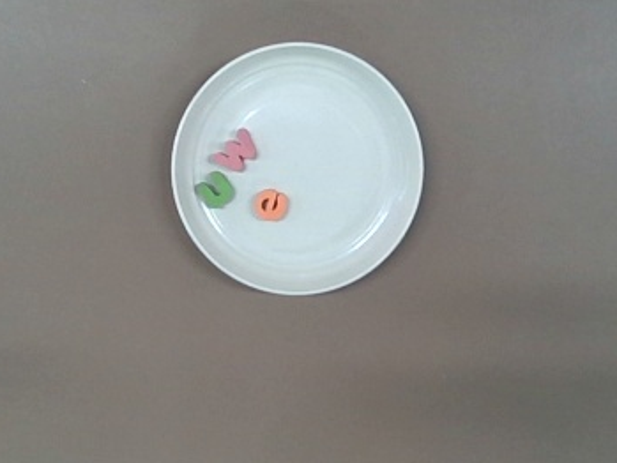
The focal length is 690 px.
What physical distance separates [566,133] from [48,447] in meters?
0.52

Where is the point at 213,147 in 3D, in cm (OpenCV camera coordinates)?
(-7.7, -6.8, 55.2)

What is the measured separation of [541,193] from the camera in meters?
0.58

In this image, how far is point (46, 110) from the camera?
1.802 ft

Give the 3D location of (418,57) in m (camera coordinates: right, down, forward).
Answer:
(0.086, -0.138, 0.554)

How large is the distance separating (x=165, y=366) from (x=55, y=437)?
0.12 m

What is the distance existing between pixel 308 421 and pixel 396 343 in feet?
0.34

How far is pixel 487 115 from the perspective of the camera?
0.56 meters

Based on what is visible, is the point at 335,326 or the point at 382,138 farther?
the point at 335,326

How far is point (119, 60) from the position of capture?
545 millimetres

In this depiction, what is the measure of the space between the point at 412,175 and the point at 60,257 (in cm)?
30.0

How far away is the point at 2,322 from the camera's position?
1.895 ft

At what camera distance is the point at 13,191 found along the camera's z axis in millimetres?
559

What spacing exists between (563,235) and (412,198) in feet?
0.45

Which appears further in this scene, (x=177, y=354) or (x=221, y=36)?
(x=177, y=354)

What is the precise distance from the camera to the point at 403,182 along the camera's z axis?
1.812ft

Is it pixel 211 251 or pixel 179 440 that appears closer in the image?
pixel 211 251

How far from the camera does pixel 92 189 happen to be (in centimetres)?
56.1

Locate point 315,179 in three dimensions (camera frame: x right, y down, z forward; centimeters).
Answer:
(0.5, -4.2, 56.1)

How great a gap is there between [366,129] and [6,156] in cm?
29.7

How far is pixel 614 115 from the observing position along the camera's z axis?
0.57 meters
